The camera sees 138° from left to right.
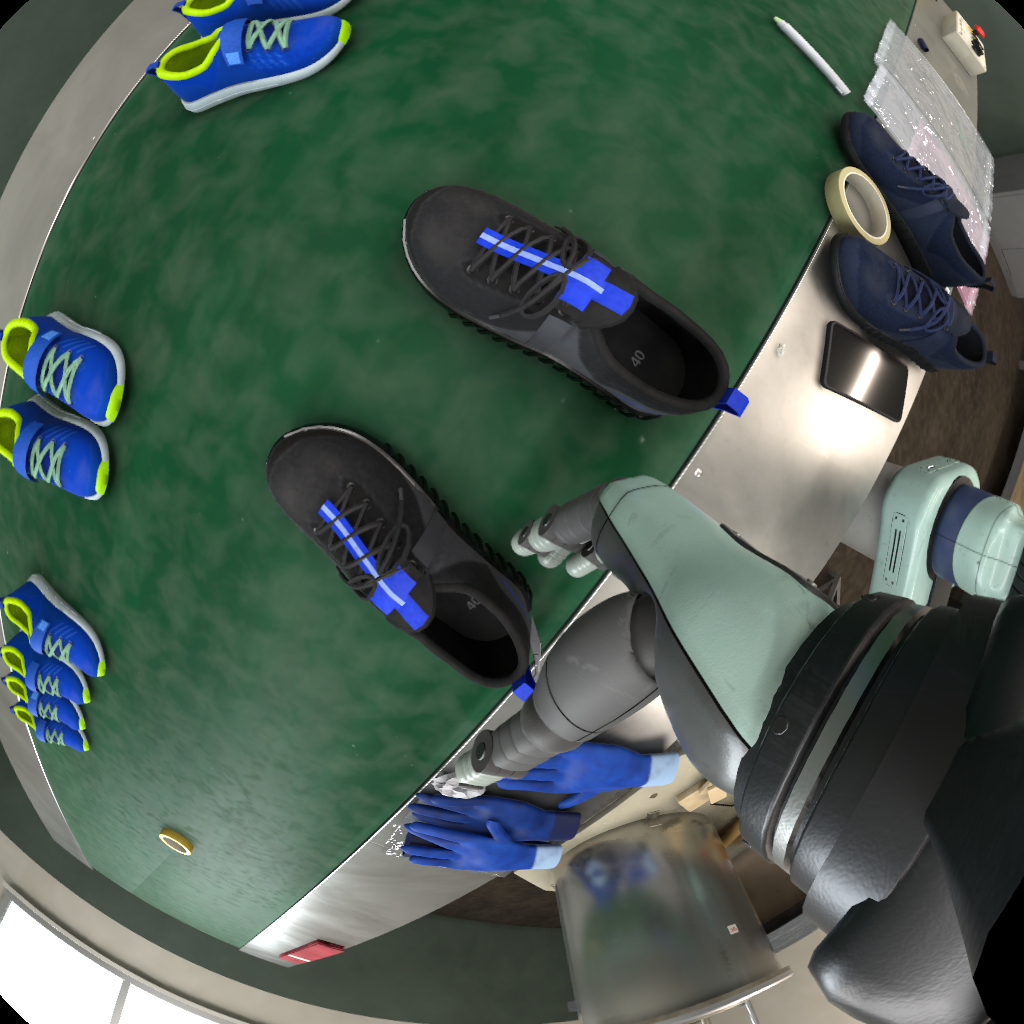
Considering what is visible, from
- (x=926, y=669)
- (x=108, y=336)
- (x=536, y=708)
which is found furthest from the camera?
(x=108, y=336)

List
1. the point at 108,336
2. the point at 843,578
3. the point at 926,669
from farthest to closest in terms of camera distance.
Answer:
the point at 843,578, the point at 108,336, the point at 926,669

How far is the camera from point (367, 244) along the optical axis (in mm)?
274

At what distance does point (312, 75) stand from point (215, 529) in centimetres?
44.5

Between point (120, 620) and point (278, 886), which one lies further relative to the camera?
point (278, 886)

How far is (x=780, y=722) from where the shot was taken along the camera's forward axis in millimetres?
51

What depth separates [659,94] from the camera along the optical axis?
9.46 inches

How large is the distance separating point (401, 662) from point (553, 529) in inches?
11.16

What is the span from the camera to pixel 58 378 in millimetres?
218

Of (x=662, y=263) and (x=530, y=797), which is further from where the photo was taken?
(x=530, y=797)

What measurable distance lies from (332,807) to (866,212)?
3.364 ft

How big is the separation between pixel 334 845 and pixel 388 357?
715 millimetres

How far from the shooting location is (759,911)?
492 millimetres

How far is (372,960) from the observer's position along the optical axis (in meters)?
1.45

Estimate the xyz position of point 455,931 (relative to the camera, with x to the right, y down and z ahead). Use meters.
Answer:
(-0.398, 2.953, 1.925)

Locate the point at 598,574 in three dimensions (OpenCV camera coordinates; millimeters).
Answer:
(78, 57, 376)

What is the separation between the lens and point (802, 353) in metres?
0.33

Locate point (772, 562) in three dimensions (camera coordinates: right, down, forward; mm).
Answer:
(59, 11, 83)

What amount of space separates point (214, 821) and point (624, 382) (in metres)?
0.90

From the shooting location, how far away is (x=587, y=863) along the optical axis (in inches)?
19.09

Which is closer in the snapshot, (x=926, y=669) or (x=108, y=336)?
(x=926, y=669)

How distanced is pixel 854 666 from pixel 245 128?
1.667 feet

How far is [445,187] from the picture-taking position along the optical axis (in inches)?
9.12
